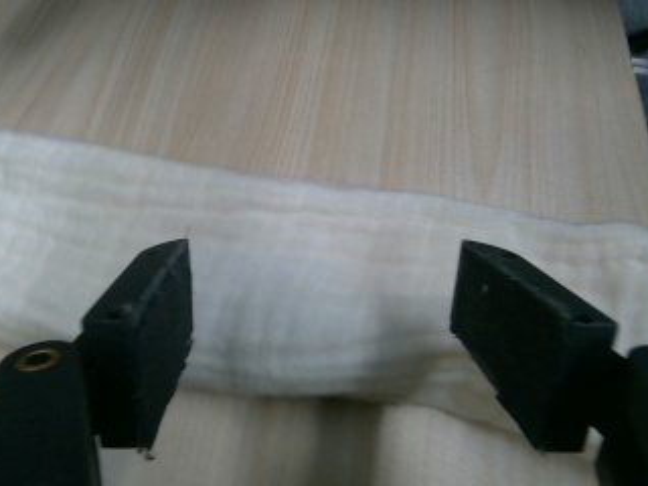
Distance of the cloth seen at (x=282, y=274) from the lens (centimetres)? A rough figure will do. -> 15 cm.
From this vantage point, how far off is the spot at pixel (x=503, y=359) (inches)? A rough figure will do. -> 3 in.
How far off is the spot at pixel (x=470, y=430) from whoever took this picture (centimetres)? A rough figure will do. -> 13 cm.
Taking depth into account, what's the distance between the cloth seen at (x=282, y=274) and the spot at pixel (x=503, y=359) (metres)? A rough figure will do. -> 0.08 m.
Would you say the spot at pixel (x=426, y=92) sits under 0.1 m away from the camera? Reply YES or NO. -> NO.
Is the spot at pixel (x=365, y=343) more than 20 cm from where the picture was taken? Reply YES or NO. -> NO.
